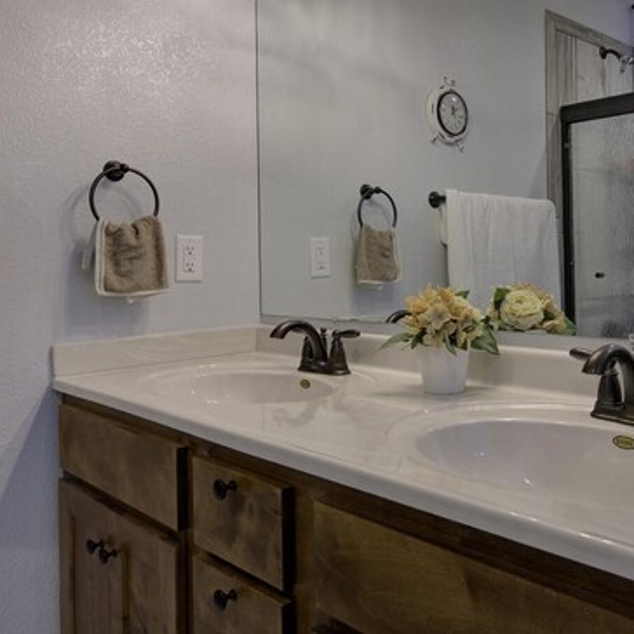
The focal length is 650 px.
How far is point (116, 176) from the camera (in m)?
1.50
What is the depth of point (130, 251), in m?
1.46
